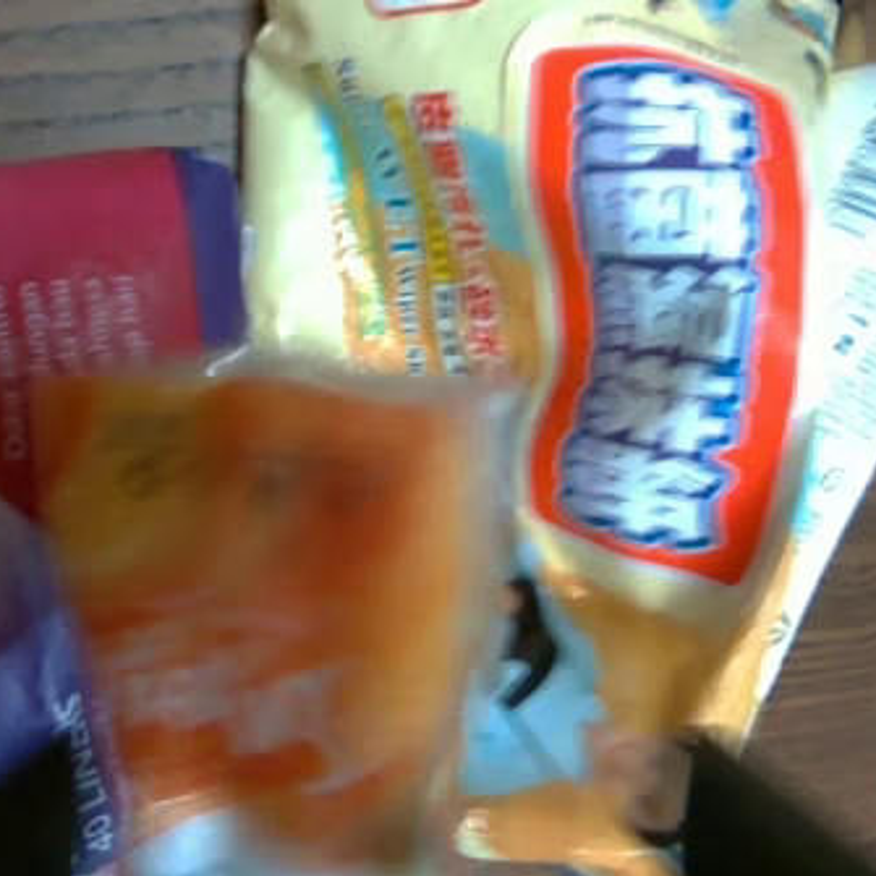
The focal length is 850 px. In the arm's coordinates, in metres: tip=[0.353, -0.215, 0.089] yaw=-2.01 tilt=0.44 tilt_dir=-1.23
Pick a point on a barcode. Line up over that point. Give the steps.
Barcode: pixel (872, 184)
Spot straight below the gripper: (359, 773)
Gap right in the image: about 0.125 m
Gap up in the image: about 0.081 m
Image right, in the arm's axes = (cos(yaw), sin(yaw)) = (cos(-2.01), sin(-2.01)) = (-0.425, -0.905)
Image up, in the arm's axes = (-sin(yaw), cos(yaw)) = (0.905, -0.425)
Move = gap right * image right + gap up * image up = 0.125 * (-0.425, -0.905) + 0.081 * (0.905, -0.425) = (0.020, -0.148) m
New position = tip + move = (0.353, -0.215) + (0.020, -0.148) = (0.373, -0.363) m
Length of the move = sqrt(0.020^2 + (-0.148)^2) = 0.149 m
Lined up already (within 0.02 m)? 0.149 >= 0.02, so no
